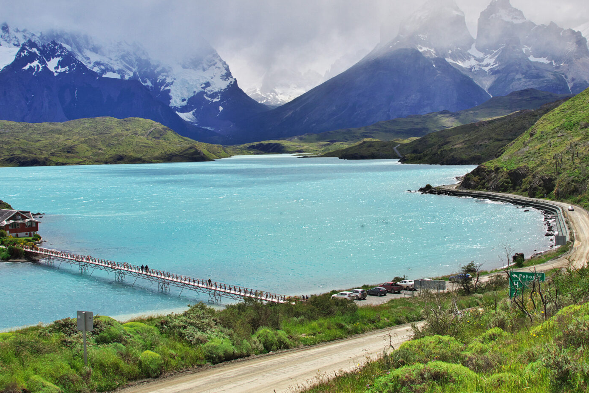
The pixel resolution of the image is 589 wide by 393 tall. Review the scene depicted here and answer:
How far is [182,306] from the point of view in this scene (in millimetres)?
49685

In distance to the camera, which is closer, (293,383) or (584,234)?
(293,383)

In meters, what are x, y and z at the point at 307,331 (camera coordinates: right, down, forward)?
(0.86, 7.07, 27.94)

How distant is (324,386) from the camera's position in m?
15.4

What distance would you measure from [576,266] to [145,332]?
33366 millimetres

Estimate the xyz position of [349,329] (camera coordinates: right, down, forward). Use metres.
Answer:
(3.16, 7.19, 28.58)

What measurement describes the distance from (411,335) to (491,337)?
29.7 feet

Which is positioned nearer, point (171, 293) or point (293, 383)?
point (293, 383)

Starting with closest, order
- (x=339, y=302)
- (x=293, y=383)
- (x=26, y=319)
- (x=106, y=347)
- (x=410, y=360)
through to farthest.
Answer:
(x=410, y=360) < (x=293, y=383) < (x=106, y=347) < (x=339, y=302) < (x=26, y=319)

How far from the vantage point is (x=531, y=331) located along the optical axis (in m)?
14.5

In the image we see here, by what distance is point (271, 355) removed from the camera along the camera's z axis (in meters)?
24.2

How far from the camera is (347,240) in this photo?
7566 cm

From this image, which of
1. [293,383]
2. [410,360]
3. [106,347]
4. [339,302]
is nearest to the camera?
[410,360]

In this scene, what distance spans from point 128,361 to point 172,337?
10.4ft

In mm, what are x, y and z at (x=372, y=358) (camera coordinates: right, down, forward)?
(3051, 6079, 19858)

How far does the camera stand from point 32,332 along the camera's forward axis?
24.8m

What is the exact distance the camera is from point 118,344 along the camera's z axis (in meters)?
22.8

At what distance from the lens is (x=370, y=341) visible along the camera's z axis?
24.9 meters

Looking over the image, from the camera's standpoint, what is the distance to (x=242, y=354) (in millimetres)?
24102

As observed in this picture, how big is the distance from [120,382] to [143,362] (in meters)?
1.22

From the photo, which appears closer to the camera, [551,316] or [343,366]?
[551,316]

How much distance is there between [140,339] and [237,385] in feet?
21.4

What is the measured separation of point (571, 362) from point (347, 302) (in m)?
27.2
